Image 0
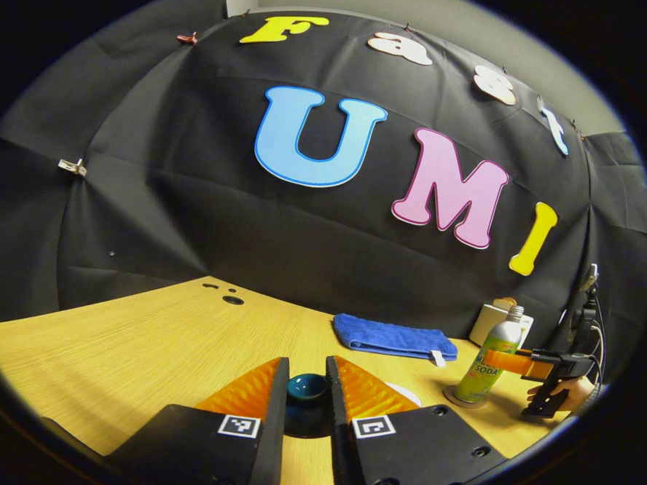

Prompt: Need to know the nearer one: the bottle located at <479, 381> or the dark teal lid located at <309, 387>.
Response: The dark teal lid.

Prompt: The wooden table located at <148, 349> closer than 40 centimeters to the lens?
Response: Yes.

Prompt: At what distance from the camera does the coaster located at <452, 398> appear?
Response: 24.3 centimeters.

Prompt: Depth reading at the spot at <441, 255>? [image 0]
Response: 61.0 centimeters.

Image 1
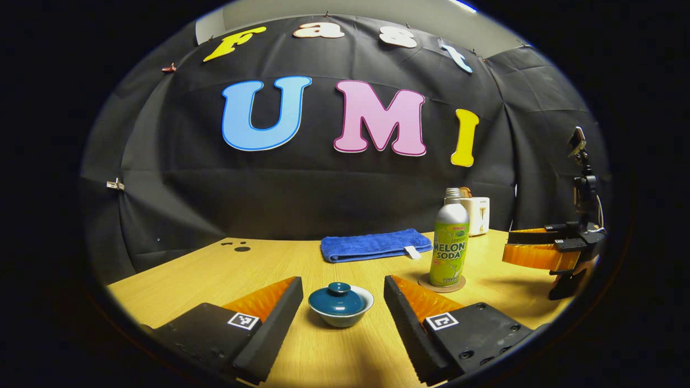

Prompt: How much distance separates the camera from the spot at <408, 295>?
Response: 10.4 centimeters.

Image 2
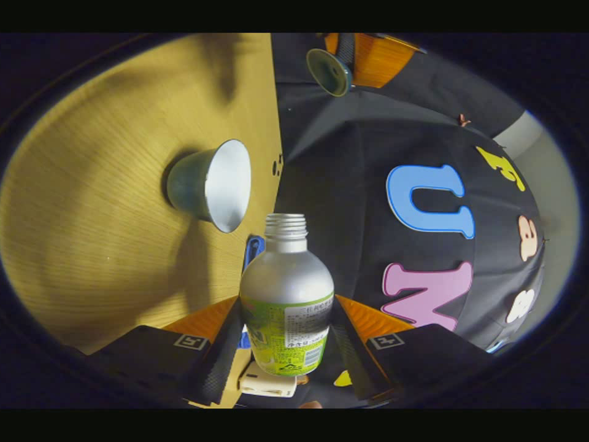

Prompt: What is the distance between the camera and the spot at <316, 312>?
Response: 10.6 centimeters.

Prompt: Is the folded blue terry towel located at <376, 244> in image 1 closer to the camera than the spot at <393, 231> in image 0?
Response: Yes.

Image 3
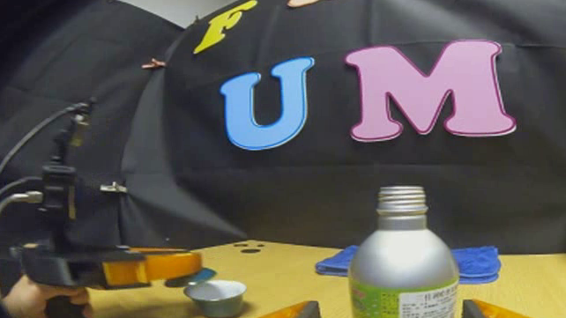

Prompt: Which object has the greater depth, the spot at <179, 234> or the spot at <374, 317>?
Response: The spot at <179, 234>.

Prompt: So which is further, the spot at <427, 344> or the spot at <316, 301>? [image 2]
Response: The spot at <316, 301>.

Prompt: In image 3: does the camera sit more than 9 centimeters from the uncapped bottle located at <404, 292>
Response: Yes.

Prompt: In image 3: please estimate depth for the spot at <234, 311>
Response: 31.1 centimeters.

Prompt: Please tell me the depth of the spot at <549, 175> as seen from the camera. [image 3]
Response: 41.4 centimeters.

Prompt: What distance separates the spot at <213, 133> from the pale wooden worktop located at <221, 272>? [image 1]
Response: 53.4 centimeters.

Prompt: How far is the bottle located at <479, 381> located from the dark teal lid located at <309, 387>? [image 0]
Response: 30.3 centimeters.

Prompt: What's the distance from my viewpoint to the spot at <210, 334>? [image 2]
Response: 8.0 centimeters.

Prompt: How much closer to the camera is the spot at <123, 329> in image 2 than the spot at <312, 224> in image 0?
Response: 53.1 centimeters.

